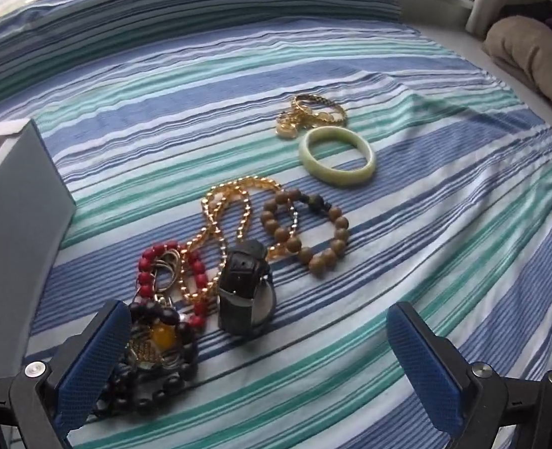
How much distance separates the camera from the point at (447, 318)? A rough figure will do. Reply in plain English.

21 centimetres or so.

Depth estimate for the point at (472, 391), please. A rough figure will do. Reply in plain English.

The depth is 6 centimetres.

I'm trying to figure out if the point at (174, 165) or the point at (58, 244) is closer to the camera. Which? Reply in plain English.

The point at (58, 244) is closest.

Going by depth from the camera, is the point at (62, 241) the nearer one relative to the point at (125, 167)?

Yep

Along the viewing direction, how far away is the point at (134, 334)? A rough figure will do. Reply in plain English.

17 centimetres or so.

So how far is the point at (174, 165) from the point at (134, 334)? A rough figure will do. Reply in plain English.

Just about 17 centimetres.

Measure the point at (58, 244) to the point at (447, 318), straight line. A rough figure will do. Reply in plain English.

Around 33 centimetres, point to point.

